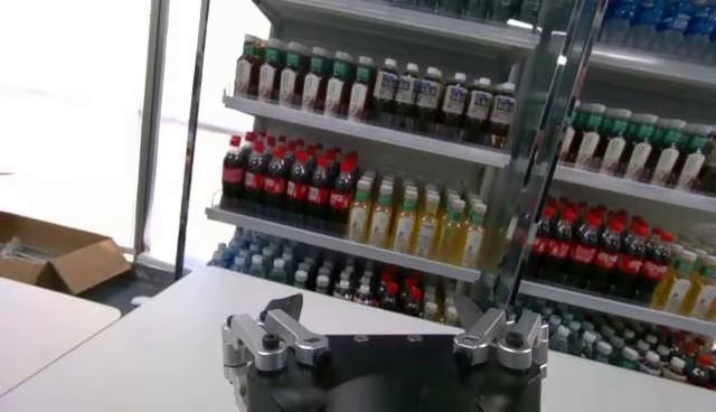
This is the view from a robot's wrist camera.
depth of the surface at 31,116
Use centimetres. 187.5
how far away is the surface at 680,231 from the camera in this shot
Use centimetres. 136.0
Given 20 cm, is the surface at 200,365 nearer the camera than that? No
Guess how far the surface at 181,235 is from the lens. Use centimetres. 110.5
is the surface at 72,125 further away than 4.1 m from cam No
